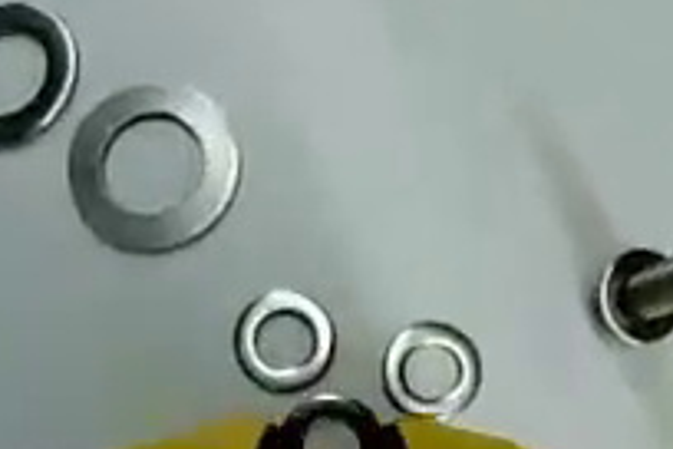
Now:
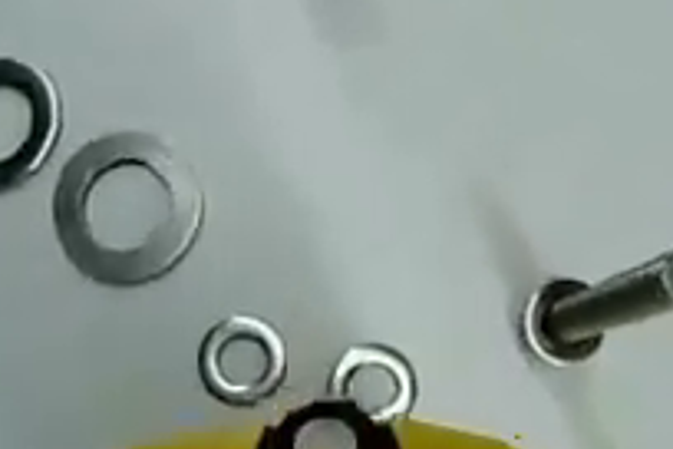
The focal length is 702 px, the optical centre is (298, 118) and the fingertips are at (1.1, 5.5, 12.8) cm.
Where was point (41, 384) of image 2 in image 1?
[47, 363]
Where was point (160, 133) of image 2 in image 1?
[191, 85]
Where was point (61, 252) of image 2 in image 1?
[76, 216]
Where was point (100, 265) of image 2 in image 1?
[121, 231]
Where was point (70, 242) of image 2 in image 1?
[88, 205]
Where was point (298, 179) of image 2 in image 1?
[347, 138]
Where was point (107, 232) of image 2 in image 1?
[129, 194]
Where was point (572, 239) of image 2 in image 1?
[643, 209]
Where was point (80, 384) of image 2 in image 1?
[95, 366]
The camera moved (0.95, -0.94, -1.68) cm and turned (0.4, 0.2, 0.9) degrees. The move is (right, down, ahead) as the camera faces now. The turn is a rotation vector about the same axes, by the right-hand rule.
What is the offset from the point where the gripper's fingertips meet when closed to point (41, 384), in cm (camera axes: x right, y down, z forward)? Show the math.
Same point in image 1: (47, 363)
Lens distortion: too large to triangulate
Depth ≈ 14.4 cm
Right of the camera ≈ -5.9 cm
Down from the camera ≈ 6.1 cm
From the fingertips = (right, down, depth) − fingertips = (-5.9, 6.1, 14.4) − (1.1, 5.5, 12.8) = (-7.0, 0.6, 1.6) cm
Would the fingertips close on that exact spot? no
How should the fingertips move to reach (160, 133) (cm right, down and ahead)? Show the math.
Same point in image 1: (191, 85)
Lens distortion: small
Corrected for the turn = (191, 85) rotated by (-0.4, -0.2, -0.9) degrees = (188, 92)
Shift in y = 92 − 133 = -41 px
Pixels from centre = 92 − 118 = -26 px
Depth = (focal length × move down − pixels from centre × move ahead) / shift = (702 × (-0.94) − (-26) × (-1.68)) / (-41) = (-659.88 − 43.68) / (-41) = -703.56 / (-41) = 17.2 cm
Right of the camera = (x − centre x) × depth / focal length = (160 − 298) × 17.2 / 702 = -3.4 cm
Down from the camera = (y − centre y) × depth / focal length = (133 − 118) × 17.2 / 702 = 0.4 cm
From the fingertips = (right, down, depth) − fingertips = (-3.4, 0.4, 17.2) − (1.1, 5.5, 12.8) = (-4.5, -5.1, 4.4) cm
Would the fingertips close on that exact spot? no
